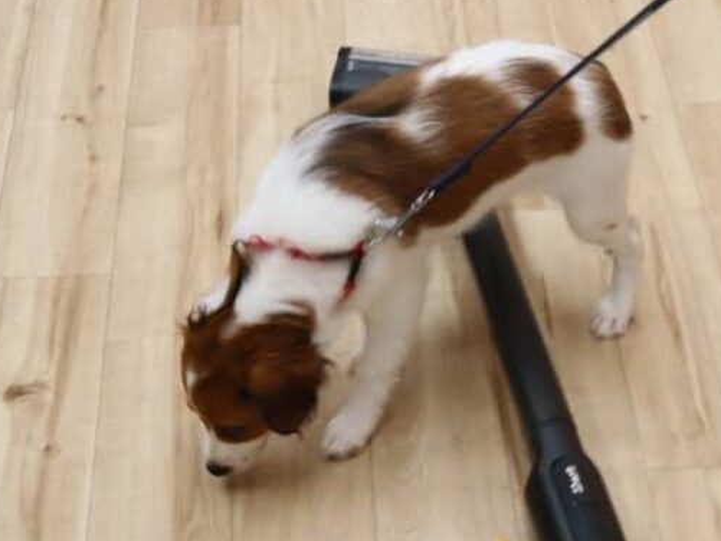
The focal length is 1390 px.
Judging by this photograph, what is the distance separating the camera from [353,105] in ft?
5.54

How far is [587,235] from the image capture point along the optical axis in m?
1.85

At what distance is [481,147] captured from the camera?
1.60 meters

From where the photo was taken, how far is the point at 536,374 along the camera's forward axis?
178cm

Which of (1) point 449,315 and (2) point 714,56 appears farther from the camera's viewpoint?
(2) point 714,56

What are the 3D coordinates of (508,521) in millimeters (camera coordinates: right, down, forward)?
(189, 320, 1751)

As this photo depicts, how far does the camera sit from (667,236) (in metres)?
2.09

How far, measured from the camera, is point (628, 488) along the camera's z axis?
5.84 ft

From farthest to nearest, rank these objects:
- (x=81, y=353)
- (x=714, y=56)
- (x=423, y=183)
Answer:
(x=714, y=56), (x=81, y=353), (x=423, y=183)

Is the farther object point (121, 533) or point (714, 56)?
point (714, 56)

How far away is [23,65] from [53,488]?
0.90 m

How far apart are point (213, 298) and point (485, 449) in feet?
1.50

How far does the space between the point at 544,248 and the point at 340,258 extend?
576 millimetres

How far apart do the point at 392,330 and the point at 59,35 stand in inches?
40.4

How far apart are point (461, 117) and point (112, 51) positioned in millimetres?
988

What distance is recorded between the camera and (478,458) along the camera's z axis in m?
1.83

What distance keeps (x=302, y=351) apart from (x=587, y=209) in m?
0.46

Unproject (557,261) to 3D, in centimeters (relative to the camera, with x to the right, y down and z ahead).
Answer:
(29, -1, 207)

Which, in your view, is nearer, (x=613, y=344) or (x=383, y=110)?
(x=383, y=110)

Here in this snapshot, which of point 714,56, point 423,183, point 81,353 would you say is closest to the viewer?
point 423,183

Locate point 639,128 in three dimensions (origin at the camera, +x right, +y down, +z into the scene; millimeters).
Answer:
(457, -232, 2264)

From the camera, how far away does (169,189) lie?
219 cm

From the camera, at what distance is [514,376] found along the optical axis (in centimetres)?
180
